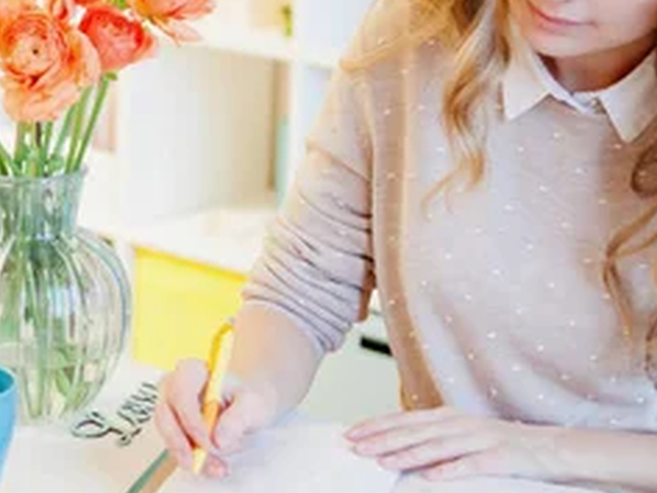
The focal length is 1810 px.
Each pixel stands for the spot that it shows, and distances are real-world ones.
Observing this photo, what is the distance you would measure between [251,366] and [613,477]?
12.9 inches

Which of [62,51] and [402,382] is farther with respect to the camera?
[402,382]

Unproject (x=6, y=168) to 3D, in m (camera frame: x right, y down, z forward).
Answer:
(-0.26, -0.06, 1.48)

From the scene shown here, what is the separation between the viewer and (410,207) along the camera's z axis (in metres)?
1.66

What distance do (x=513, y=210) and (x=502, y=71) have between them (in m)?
0.13

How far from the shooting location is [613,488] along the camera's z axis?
1.47 metres

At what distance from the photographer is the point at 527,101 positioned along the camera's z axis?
64.1 inches

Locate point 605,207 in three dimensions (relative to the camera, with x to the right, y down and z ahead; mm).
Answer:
(242, -34, 1605)

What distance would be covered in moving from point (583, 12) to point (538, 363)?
321 millimetres

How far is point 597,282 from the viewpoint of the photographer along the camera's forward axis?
160cm

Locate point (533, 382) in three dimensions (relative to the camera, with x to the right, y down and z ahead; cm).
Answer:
(18, 12, 163)

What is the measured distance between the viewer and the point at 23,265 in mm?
1471

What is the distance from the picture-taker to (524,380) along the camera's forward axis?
5.35ft

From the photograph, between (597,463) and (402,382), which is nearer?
(597,463)

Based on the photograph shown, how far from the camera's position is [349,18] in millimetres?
2768

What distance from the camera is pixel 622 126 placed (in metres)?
1.61

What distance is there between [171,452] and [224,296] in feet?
4.72

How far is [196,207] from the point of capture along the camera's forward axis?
10.1 ft

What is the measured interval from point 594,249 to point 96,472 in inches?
19.1

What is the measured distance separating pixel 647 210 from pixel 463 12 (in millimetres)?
241
